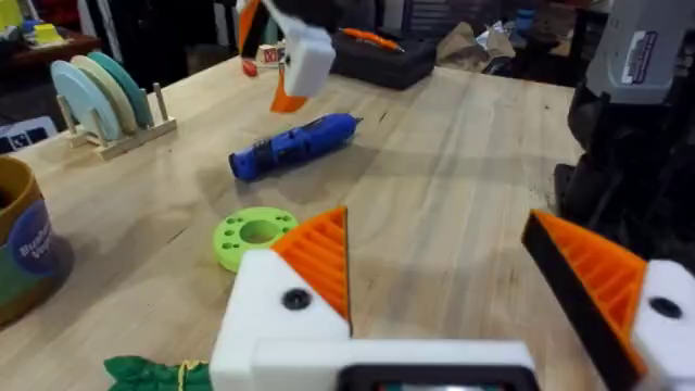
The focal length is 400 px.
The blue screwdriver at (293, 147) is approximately 5 cm in width.
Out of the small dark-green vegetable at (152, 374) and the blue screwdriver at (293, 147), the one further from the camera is the blue screwdriver.
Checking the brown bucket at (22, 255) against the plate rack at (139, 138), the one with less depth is the brown bucket.
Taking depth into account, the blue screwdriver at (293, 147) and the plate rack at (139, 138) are 23 cm apart.
